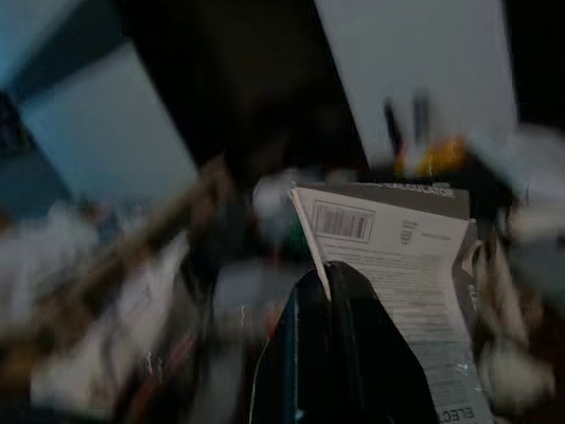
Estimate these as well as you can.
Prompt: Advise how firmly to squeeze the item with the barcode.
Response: Gently, to avoid crushing it.

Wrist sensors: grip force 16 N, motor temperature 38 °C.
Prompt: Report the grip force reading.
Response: The grip force is 16 N.

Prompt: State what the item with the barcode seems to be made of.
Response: It seems to be made of thin cardboard or paper.

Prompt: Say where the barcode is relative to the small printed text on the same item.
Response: Next to and above the text.

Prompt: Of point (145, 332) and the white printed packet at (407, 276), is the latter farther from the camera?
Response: No

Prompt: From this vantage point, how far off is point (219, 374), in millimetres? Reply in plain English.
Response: Close to 444 mm.

